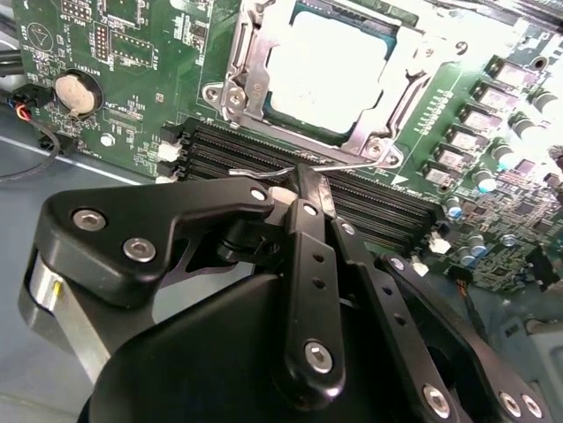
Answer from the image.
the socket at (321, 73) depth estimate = 0.147 metres
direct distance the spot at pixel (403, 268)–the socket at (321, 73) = 0.086 metres
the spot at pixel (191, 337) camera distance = 0.065 metres
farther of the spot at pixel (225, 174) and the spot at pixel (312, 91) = The spot at pixel (225, 174)
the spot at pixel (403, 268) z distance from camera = 0.123 metres
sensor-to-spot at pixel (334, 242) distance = 0.121 metres
